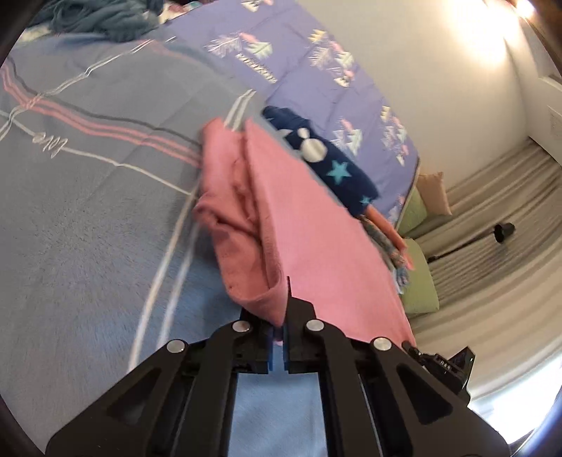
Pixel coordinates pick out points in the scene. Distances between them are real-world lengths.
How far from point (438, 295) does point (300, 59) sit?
157.1 cm

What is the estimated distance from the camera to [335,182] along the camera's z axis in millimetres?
483

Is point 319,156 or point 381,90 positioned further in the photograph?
point 381,90

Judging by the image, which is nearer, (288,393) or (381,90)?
(288,393)

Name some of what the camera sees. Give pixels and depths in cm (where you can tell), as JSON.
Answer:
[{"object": "pink garment", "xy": [309, 225]}, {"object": "purple patterned quilt", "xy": [299, 63], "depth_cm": 72.6}, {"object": "blue-grey bedspread", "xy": [87, 210]}]

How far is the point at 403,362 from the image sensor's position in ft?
0.181

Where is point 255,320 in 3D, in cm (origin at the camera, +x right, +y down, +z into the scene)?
(-1.0, 3.9, 8.7)

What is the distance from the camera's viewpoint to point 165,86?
24.0cm

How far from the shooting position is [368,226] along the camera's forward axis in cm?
57.8

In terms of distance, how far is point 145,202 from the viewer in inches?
5.20

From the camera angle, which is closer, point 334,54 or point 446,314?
point 334,54

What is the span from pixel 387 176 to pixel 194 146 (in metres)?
1.123

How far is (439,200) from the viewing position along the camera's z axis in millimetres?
1265

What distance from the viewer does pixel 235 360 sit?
0.218 feet

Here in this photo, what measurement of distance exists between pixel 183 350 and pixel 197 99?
0.314 meters

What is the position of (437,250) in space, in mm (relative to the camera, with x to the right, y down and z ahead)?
(1196, 162, 1313)

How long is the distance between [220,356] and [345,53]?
4.295ft

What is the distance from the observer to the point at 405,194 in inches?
46.55
